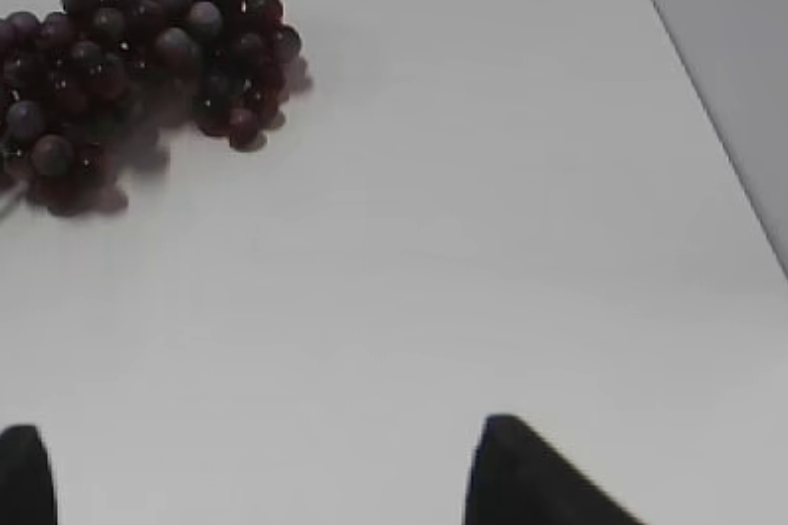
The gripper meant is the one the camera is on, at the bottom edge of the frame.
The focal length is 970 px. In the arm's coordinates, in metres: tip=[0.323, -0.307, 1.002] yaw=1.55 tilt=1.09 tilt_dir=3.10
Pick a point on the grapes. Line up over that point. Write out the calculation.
Grapes: at (115, 64)
Spot straight below the gripper: below the image
Offset right in the image ≈ -0.050 m
Offset up in the image ≈ 0.257 m
Image right, in the arm's axes = (cos(yaw), sin(yaw)) = (cos(1.55), sin(1.55)) = (0.021, 1.000)
Image up, in the arm's axes = (-sin(yaw), cos(yaw)) = (-1.000, 0.021)
Move = offset right · image right + offset up · image up = -0.050 · (0.021, 1.000) + 0.257 · (-1.000, 0.021) = (-0.258, -0.045) m
New position = tip + move = (0.323, -0.307) + (-0.258, -0.045) = (0.065, -0.352) m
Distance to move = √((-0.258)² + (-0.045)²) = 0.262 m
Lined up to begin with (within 0.02 m)? 0.262 ≥ 0.02, so no
